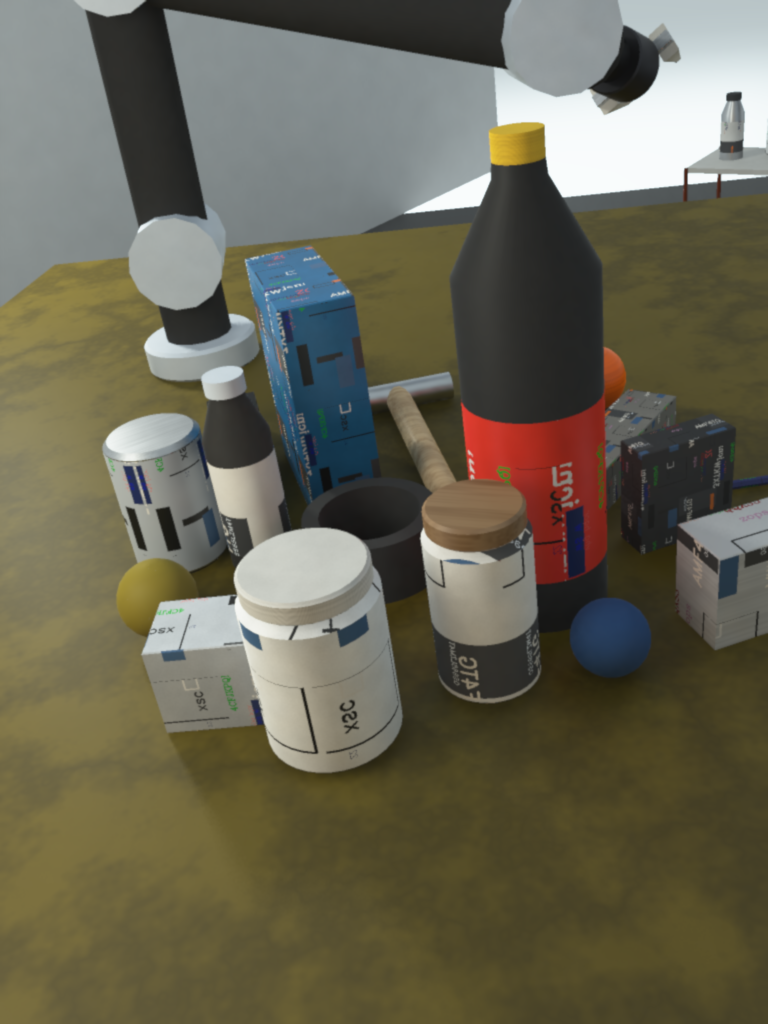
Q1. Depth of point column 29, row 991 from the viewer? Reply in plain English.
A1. It's about 47.1 cm away.

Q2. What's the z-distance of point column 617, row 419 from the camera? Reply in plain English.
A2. 81.4 cm or so.

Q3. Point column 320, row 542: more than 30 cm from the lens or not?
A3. yep

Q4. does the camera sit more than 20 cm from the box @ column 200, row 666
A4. yep

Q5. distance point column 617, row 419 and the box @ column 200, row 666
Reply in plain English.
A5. 41.6 cm

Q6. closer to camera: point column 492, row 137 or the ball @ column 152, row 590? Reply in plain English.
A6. Point column 492, row 137 is closer.

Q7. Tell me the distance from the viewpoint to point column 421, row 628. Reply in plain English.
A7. The depth is 67.2 cm.

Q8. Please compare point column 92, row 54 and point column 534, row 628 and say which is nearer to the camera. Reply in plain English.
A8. Pretty sure it's point column 534, row 628.

